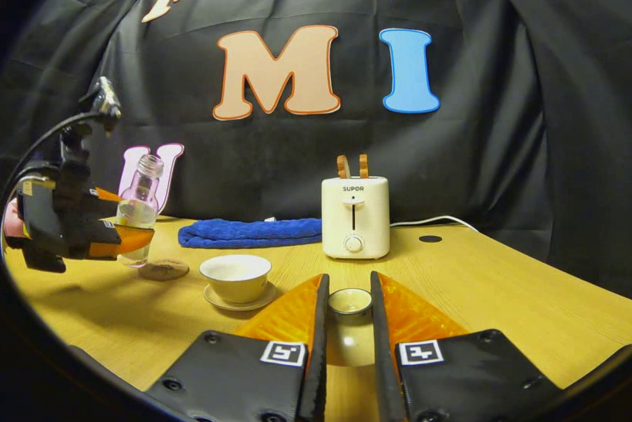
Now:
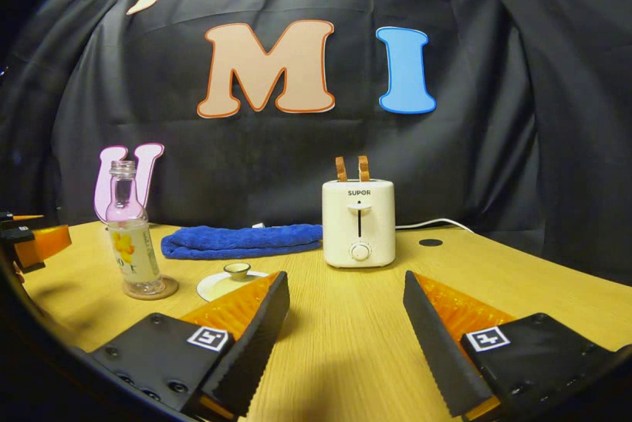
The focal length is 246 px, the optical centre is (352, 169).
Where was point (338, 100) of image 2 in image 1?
[343, 101]
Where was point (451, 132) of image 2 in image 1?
[455, 131]
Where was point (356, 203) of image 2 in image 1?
[350, 198]
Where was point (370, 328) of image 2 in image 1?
hidden
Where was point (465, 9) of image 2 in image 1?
[470, 7]
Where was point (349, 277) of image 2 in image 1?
[344, 267]
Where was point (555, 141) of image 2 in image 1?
[561, 139]
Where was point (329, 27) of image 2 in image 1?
[333, 31]
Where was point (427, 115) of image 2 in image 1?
[431, 114]
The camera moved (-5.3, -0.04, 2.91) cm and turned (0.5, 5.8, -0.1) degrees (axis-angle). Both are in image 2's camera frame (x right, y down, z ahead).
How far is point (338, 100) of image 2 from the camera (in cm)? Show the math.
In image 1: (343, 101)
Lens distortion: too large to triangulate
Depth by eye ≈ 65.7 cm
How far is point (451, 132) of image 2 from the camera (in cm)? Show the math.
In image 1: (455, 131)
Lens distortion: too large to triangulate
Depth by eye ≈ 64.7 cm
